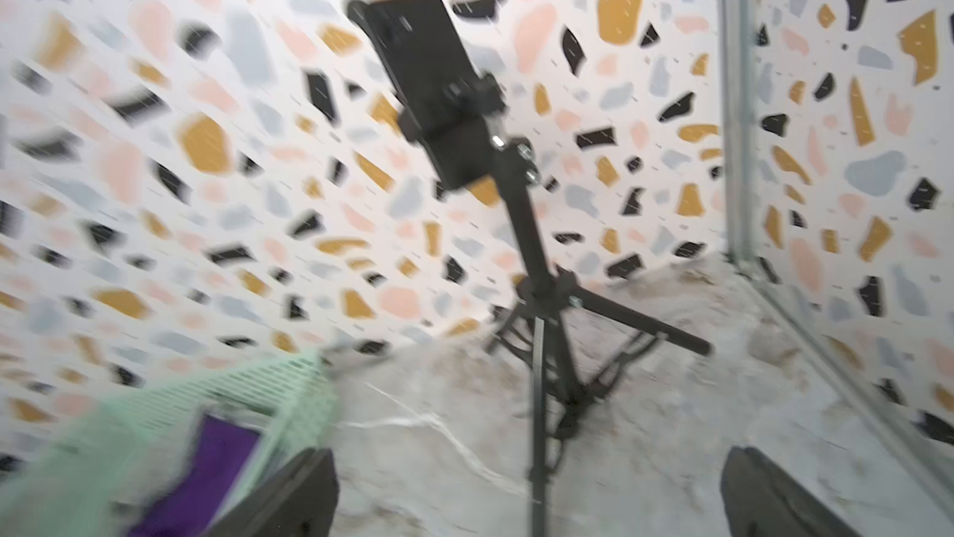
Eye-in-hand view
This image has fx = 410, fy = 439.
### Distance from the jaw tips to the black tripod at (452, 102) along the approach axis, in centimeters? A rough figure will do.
Measured along the approach axis, the fingertips are short of the black tripod at (452, 102) by 23 cm.

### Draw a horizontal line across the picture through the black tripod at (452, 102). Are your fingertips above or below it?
In the picture, the fingertips are below the black tripod at (452, 102).

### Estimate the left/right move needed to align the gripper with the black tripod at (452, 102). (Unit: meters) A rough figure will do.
The TCP must translate sideways to align with the black tripod at (452, 102), by 0.06 m to the left.

